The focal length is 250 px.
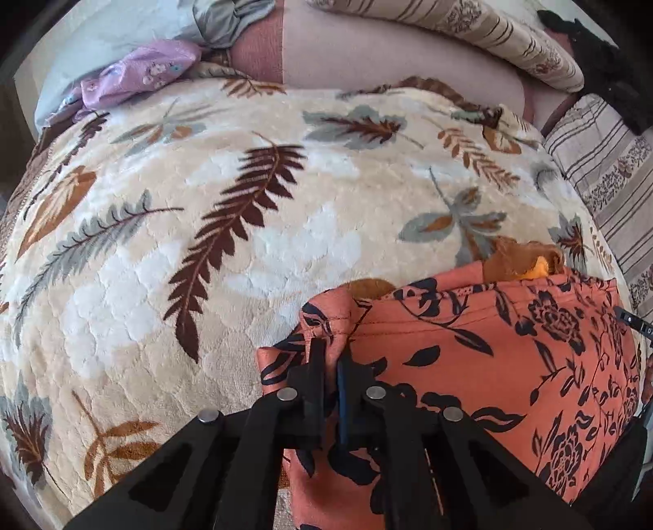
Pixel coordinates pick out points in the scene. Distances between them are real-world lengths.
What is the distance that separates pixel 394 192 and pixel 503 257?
0.383 feet

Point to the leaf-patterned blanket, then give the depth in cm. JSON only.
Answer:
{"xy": [203, 244], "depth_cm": 16.6}

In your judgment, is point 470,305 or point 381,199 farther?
point 381,199

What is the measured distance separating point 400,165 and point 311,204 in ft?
0.393

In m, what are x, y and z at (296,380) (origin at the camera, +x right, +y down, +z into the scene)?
(-0.011, 0.039, 0.091)

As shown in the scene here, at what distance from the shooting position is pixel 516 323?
15.0cm

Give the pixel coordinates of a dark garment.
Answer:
(603, 61)

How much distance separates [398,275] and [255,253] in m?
0.104

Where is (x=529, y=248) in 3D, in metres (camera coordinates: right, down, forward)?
(0.221, -0.034, 0.203)

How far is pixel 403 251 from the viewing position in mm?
189

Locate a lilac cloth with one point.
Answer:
(138,73)

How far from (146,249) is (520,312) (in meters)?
0.299

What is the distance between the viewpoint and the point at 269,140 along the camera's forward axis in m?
0.234

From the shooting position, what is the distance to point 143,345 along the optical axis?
0.409 ft

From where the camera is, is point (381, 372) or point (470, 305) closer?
point (381, 372)

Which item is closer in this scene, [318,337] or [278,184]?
[318,337]

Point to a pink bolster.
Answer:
(388, 56)

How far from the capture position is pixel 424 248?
19.4 centimetres

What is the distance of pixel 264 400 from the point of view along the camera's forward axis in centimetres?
7.4

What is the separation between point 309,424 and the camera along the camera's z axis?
70 millimetres

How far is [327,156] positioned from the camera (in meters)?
0.231
